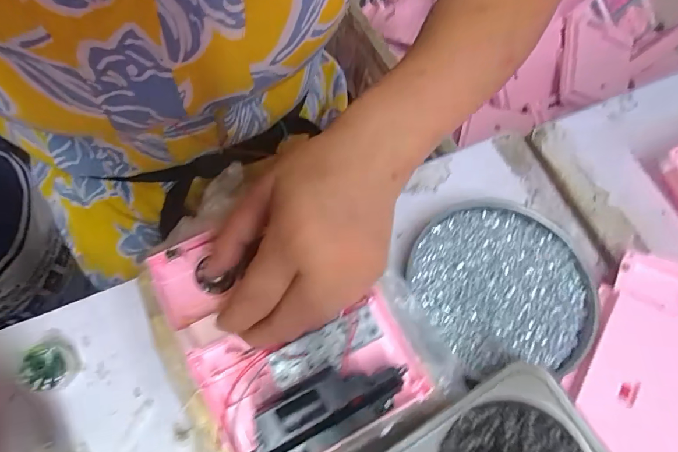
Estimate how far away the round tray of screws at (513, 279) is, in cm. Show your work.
Edge pixels: (409, 291), (596, 291)
Actual size ≈ 14.1 cm
Size in pixels = 596 − 409 = 187 px
Focal length ≈ 390 px
Depth = focal length × actual size / size in pixels = 390 × 14.1 / 187 = 29.4 cm
